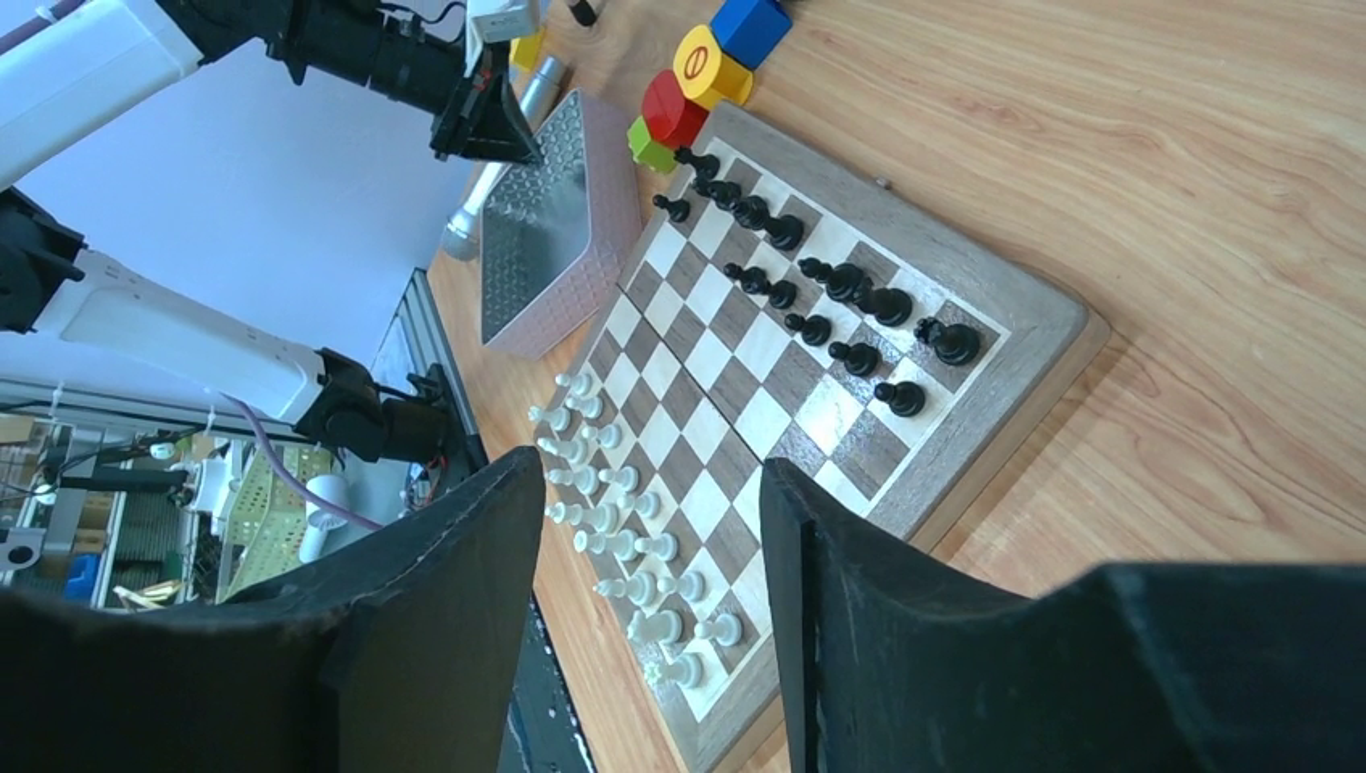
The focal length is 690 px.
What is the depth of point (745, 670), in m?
0.34
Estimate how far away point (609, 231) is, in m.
0.50
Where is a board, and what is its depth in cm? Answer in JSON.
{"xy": [724, 395], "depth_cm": 38.9}
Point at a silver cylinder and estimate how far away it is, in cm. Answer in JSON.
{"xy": [543, 89], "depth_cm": 69.3}
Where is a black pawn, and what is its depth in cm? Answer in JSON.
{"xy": [902, 395], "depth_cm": 29.4}
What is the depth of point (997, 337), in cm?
27.6
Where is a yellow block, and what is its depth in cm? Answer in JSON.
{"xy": [714, 79], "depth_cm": 45.2}
